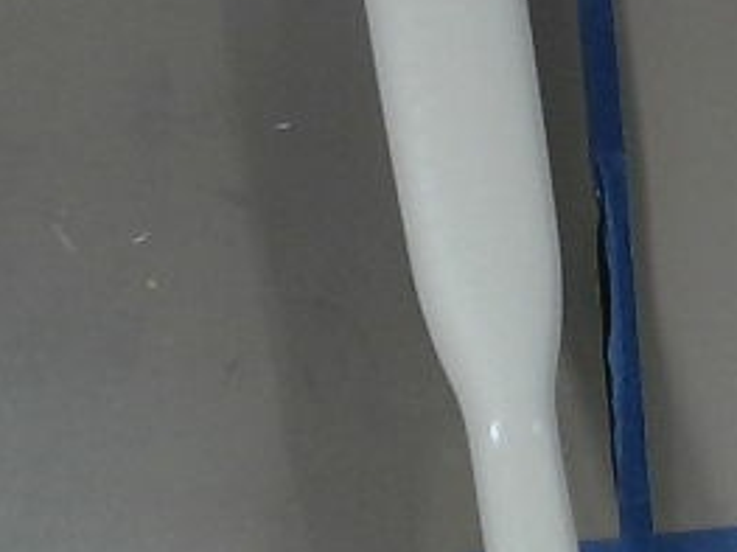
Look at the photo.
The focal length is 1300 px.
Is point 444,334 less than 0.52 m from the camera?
Yes.

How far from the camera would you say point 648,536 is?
0.378 m.

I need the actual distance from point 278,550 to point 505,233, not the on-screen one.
0.124 m.

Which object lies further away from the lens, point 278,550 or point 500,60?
Point 278,550.

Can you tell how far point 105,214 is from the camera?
0.381 m.

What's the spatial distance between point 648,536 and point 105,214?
0.183 m.

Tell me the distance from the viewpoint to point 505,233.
0.325 m.

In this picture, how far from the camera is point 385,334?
0.380 m.

